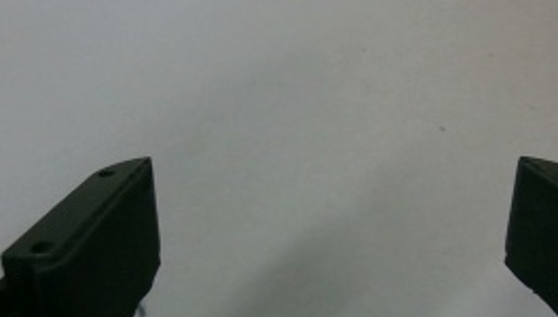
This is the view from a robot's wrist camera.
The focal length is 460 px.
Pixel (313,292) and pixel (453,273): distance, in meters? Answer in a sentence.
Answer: Pixel (313,292) and pixel (453,273) sit about 0.046 m from each other.
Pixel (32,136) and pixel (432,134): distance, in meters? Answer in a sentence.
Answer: Pixel (32,136) and pixel (432,134) sit about 0.151 m from each other.
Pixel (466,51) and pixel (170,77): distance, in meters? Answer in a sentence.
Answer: Pixel (466,51) and pixel (170,77) sit about 0.122 m from each other.
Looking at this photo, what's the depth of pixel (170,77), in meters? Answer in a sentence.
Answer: Pixel (170,77) sits 0.187 m from the camera.
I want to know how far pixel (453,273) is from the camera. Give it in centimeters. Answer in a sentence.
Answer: Pixel (453,273) sits 14.7 cm from the camera.
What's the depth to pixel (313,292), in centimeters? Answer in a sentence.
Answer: From the viewpoint of this photo, pixel (313,292) is 14.7 cm away.
